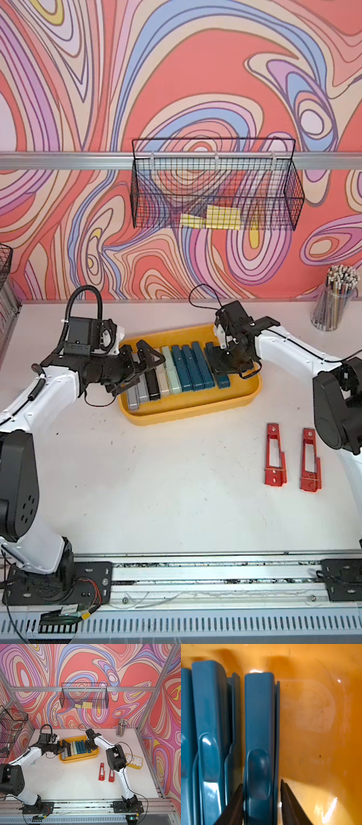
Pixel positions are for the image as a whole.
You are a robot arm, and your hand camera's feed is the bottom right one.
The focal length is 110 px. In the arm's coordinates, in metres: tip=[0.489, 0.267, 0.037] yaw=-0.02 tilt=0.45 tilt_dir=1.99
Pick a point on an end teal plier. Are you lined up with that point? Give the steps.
End teal plier: at (258, 724)
Spot straight below the gripper: (266, 789)
Offset right in the picture ≈ -0.003 m
Offset up in the picture ≈ 0.054 m
Picture right, in the arm's axes = (cos(yaw), sin(yaw)) = (cos(-0.02), sin(-0.02)) = (1.000, -0.020)
Picture up, in the arm's axes = (-sin(yaw), cos(yaw)) = (0.020, 1.000)
Move = offset right × picture right + offset up × picture up = -0.003 × (1.000, -0.020) + 0.054 × (0.020, 1.000) = (-0.002, 0.054) m
New position = tip + move = (0.489, 0.267) + (-0.002, 0.054) = (0.487, 0.321) m
Distance to move = √((-0.002)² + 0.054²) = 0.054 m
Lined up (within 0.02 m)? 0.054 ≥ 0.02, so no
